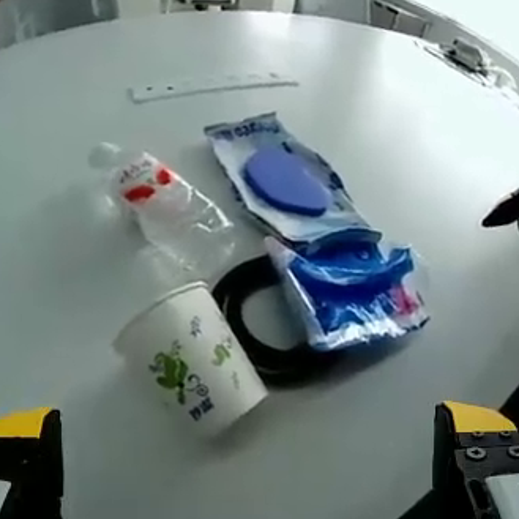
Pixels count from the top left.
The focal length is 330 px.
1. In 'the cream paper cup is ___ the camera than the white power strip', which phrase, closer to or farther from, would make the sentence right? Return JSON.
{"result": "closer to"}
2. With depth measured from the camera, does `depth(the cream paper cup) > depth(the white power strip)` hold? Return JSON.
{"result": "no"}
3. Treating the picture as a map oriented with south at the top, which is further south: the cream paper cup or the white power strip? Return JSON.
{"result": "the white power strip"}
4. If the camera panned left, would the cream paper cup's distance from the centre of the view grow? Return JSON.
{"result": "no"}
